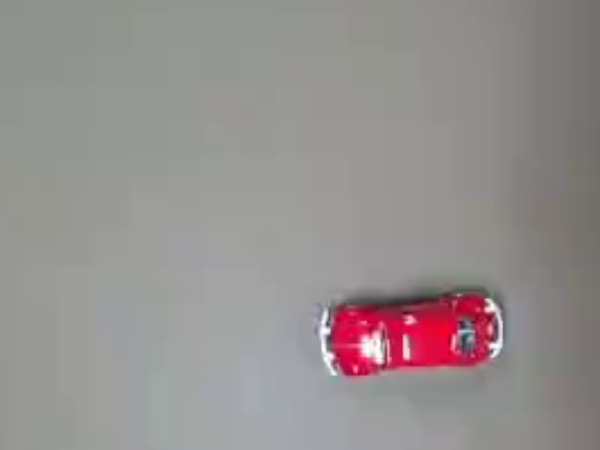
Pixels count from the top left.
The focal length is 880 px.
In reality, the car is 4.8 centimetres wide.
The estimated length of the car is 11.7 centimetres.
